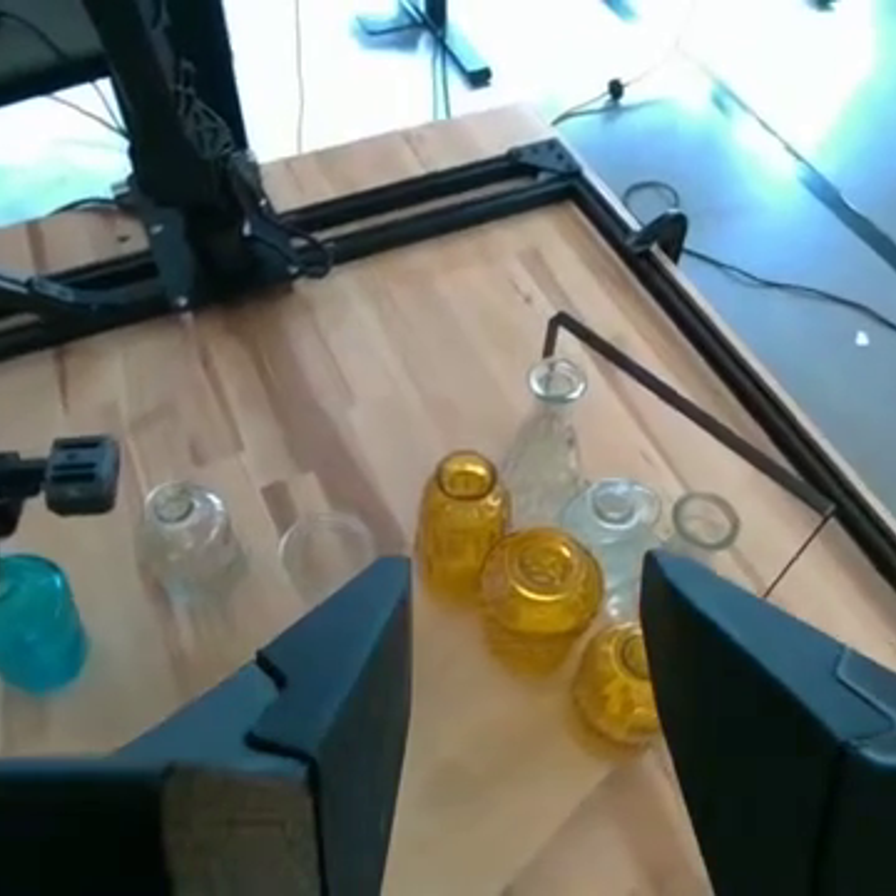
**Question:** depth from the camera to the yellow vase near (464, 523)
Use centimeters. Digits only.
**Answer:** 47.8

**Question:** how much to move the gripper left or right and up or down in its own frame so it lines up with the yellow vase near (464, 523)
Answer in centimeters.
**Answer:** 0.5 to the left / 15.4 down

